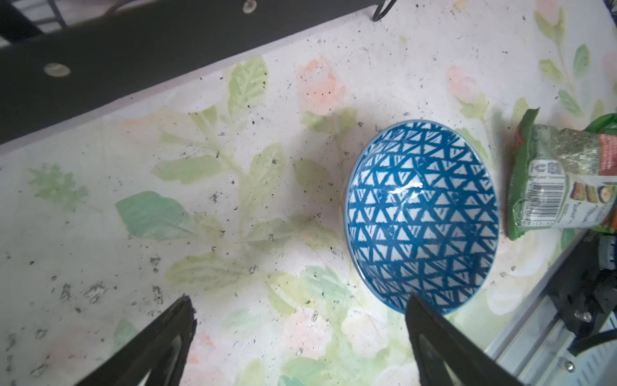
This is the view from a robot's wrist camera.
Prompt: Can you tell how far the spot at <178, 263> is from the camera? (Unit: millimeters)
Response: roughly 153 millimeters

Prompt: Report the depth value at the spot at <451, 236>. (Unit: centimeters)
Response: roughly 17.0 centimeters

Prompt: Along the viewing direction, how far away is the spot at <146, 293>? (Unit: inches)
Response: roughly 5.8 inches

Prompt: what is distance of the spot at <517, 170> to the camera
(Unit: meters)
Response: roughly 0.216 meters

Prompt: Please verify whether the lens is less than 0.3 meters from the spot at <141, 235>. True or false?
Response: true

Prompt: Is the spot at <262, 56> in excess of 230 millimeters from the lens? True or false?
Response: false

